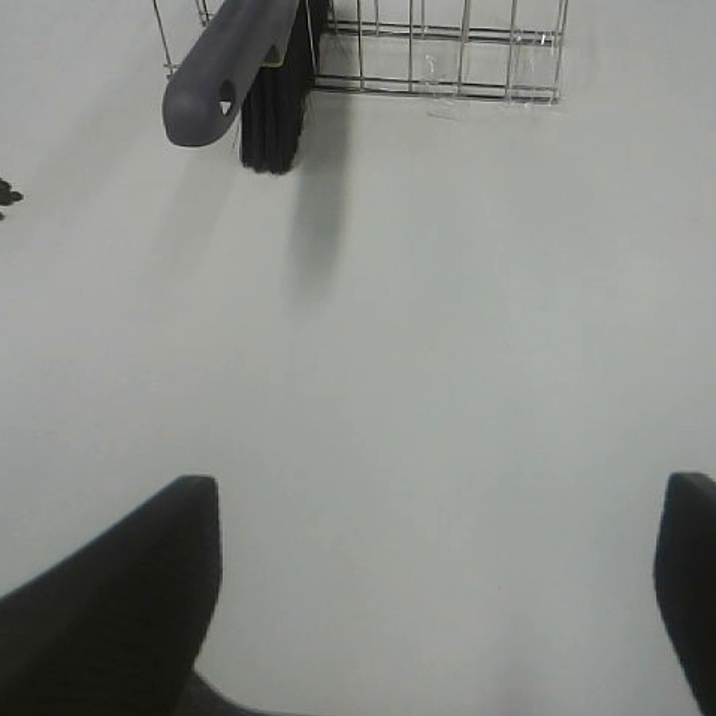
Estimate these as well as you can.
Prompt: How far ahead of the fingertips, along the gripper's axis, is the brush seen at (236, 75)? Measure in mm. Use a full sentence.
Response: The approach depth from the fingertips to the brush seen at (236, 75) is about 284 mm.

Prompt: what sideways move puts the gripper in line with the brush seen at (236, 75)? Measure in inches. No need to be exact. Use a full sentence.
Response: Centering the tool tip on the brush seen at (236, 75) calls for a sideways translation of 4 in left.

